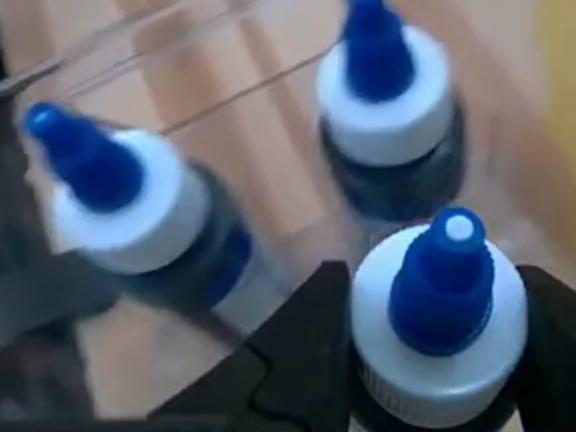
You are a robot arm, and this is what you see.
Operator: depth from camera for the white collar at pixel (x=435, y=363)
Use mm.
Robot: 86 mm.
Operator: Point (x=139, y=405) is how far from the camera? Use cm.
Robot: 22 cm.
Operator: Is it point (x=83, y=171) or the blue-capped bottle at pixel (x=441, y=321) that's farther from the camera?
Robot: Point (x=83, y=171).
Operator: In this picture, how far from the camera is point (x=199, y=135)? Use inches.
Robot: 10 in.
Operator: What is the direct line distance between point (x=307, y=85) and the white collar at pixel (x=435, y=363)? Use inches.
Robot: 7 in.
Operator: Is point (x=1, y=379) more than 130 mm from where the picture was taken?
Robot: Yes.
